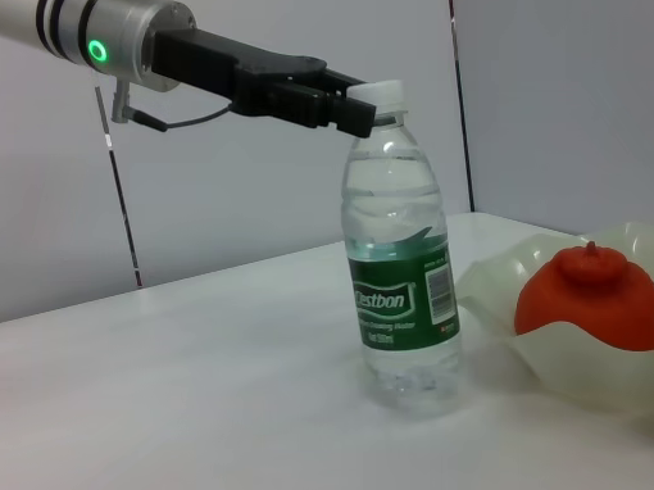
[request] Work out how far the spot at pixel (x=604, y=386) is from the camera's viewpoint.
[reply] 0.421 metres
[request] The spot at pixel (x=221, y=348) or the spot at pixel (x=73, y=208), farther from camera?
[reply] The spot at pixel (x=73, y=208)
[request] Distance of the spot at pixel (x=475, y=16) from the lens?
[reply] 0.850 metres
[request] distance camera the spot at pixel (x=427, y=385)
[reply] 0.464 metres
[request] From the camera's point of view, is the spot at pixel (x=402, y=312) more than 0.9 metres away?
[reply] No
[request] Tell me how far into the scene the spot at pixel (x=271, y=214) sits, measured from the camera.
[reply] 0.884 metres
